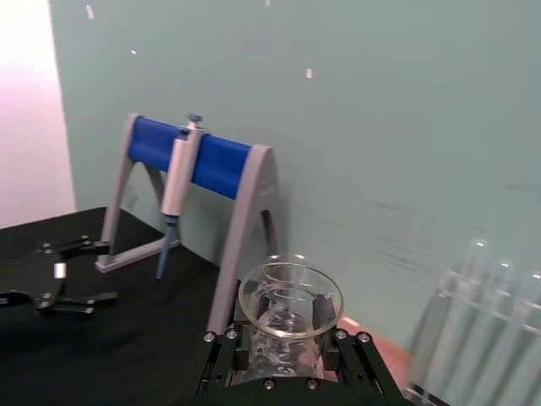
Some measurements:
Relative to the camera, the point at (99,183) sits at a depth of 90.7 centimetres.
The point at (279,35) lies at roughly 44.1 centimetres from the camera.
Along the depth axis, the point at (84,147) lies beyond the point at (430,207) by 55.0 centimetres.
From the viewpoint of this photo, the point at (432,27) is 32.7 centimetres away.
